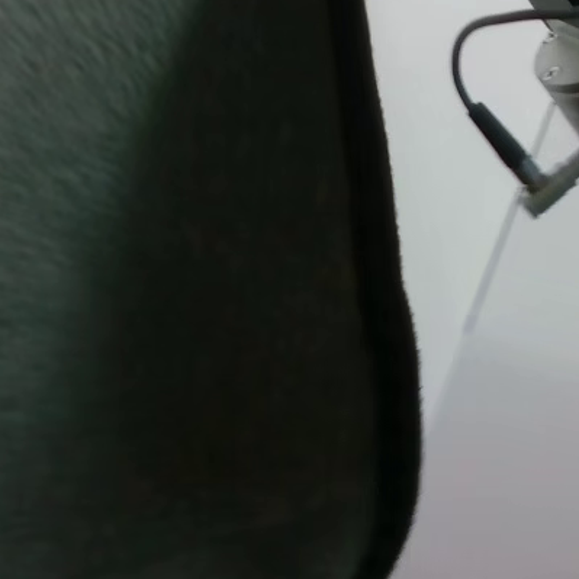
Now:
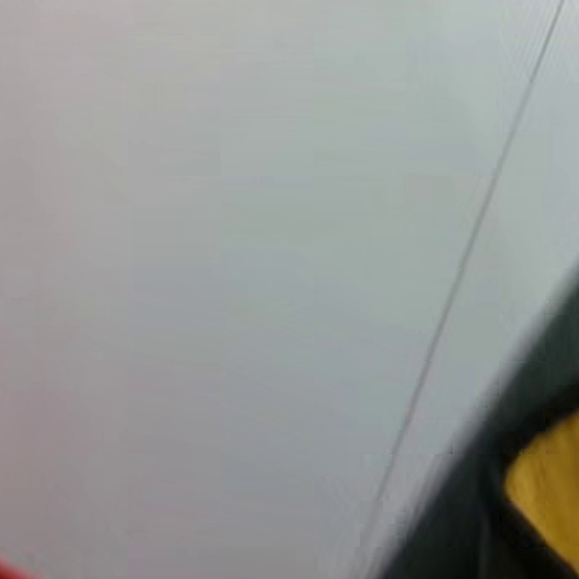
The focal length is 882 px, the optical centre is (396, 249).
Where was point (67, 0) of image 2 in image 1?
out of view
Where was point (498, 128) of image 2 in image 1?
out of view
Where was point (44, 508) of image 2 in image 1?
out of view
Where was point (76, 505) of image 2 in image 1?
out of view
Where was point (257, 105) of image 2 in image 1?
out of view
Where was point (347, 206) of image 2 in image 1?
out of view
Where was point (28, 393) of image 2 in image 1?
out of view
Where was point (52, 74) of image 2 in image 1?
out of view
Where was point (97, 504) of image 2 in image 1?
out of view
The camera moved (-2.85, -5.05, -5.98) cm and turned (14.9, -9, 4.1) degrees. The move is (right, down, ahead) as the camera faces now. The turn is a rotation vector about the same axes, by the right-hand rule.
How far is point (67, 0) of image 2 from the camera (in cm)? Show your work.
Same point in image 1: out of view, so can't triangulate
Estimated depth ~ 46.6 cm
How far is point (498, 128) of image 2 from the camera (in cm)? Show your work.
Same point in image 1: out of view, so can't triangulate
Estimated depth ~ 76.0 cm
